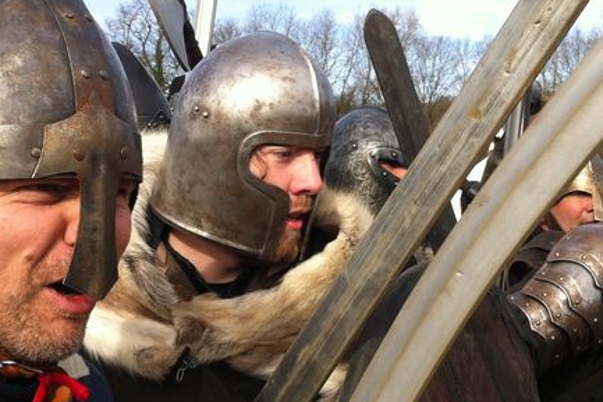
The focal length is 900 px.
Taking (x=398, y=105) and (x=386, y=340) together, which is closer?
(x=386, y=340)

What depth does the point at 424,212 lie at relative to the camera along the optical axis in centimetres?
111

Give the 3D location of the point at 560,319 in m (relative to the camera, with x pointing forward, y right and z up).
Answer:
(2.80, 0.81, -0.37)

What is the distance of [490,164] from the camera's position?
10.3ft

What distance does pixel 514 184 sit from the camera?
0.99 m

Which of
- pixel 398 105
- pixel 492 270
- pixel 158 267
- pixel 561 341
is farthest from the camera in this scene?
pixel 561 341

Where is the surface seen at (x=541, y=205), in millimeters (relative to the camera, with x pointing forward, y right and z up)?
(976, 260, -5)

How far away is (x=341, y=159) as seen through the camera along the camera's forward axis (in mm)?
3943

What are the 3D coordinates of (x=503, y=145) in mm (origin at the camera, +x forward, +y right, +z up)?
(3250, 728, 201)

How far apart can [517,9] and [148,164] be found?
1864mm

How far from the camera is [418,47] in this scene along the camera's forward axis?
2777 cm

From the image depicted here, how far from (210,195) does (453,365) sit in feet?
4.03

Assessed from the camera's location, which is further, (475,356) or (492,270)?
(475,356)

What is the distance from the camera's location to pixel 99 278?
142 cm

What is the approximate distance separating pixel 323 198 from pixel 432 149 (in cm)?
166

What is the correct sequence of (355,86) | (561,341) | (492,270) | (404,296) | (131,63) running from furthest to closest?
(355,86) > (131,63) > (561,341) > (404,296) > (492,270)

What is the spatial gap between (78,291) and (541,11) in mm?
833

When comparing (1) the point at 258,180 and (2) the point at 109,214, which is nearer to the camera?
(2) the point at 109,214

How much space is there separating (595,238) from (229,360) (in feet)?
4.47

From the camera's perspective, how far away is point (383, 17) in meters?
2.02

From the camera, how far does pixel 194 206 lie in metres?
2.58

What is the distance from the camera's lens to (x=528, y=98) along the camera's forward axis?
3.00 metres

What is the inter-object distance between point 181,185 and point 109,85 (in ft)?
3.62
